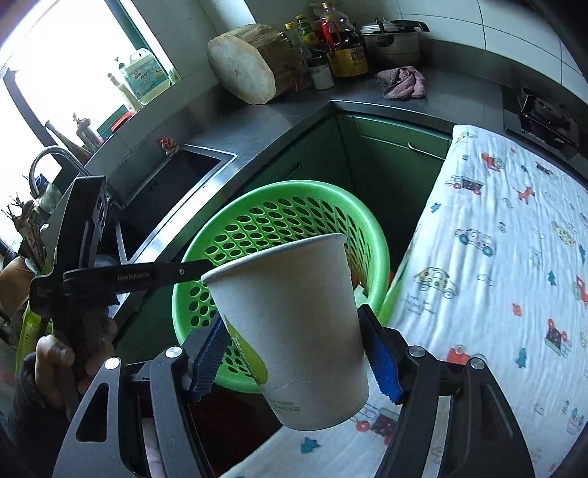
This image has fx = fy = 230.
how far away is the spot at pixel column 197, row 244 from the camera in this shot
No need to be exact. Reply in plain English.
Looks like 312mm.
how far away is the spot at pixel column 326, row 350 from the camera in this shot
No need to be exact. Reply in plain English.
Looks like 79mm.
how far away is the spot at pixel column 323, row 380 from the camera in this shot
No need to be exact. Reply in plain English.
Looks like 78mm.
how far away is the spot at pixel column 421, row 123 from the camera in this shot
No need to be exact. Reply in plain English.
Looks like 379mm.
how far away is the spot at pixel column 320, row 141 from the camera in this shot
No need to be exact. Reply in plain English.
Looks like 551mm.
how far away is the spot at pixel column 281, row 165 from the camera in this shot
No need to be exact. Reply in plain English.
Looks like 507mm.
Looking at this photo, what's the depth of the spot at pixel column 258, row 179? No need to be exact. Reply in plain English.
It's roughly 482mm from the lens.
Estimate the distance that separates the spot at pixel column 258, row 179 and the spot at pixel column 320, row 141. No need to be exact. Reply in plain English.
I get 211mm.
